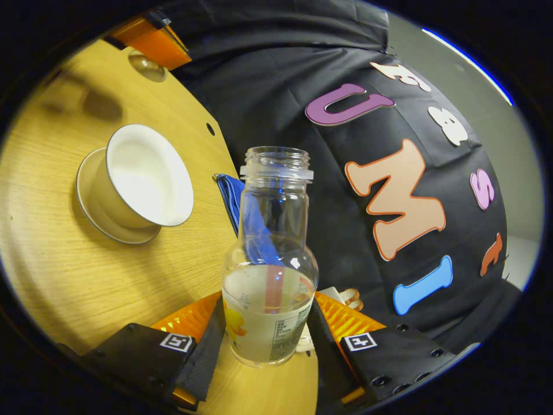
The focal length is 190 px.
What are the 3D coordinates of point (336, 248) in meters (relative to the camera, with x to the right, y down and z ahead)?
(0.190, 0.143, 0.541)

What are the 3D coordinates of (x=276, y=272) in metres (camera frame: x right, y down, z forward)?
(0.000, 0.038, 0.091)

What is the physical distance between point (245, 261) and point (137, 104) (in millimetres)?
375

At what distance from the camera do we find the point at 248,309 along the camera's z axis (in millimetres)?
88

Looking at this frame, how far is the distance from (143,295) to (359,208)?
0.580 metres

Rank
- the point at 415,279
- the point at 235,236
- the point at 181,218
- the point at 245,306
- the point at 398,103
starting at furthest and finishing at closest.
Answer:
the point at 398,103
the point at 415,279
the point at 235,236
the point at 181,218
the point at 245,306

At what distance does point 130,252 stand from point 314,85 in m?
0.887

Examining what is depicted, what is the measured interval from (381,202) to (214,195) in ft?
1.628

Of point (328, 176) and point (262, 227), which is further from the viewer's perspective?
point (328, 176)

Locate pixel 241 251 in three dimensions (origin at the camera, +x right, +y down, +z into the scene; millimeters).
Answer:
(-19, 27, 97)

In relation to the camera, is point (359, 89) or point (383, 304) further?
point (359, 89)

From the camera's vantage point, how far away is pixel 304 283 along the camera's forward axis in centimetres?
9.4

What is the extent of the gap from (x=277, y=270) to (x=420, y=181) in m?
0.677

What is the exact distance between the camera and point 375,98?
55.4 cm

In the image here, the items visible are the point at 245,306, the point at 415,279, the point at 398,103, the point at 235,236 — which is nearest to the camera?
the point at 245,306

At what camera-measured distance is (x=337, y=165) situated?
1.886 ft

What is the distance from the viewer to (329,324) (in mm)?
86

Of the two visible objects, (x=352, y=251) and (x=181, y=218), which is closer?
(x=181, y=218)

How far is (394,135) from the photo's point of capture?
54.4 centimetres

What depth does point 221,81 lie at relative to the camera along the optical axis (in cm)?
72.0

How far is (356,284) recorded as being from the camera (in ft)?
1.670

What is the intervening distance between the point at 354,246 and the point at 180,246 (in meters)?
0.505

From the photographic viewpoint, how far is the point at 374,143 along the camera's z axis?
1.825 feet
